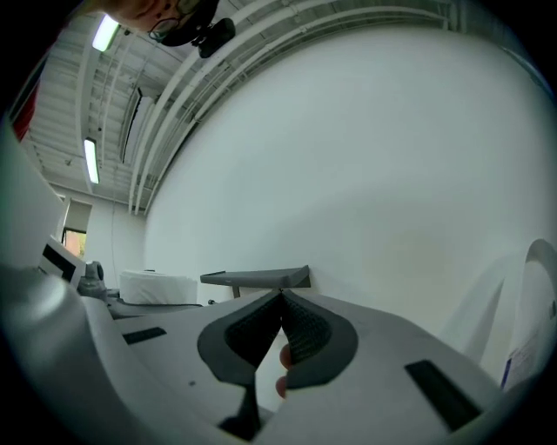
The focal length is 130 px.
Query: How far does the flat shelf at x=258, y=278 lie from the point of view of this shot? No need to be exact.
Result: 22 centimetres
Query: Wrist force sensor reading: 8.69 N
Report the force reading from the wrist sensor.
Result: 8.69 N
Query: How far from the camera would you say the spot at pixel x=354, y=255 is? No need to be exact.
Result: 24 centimetres
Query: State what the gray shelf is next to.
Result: the white wall
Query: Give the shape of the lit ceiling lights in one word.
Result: rectangular
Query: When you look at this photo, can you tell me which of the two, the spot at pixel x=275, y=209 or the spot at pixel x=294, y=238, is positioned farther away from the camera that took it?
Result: The spot at pixel x=275, y=209
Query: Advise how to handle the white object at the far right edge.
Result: grip its side gently
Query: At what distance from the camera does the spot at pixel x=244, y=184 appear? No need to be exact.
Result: 46 centimetres
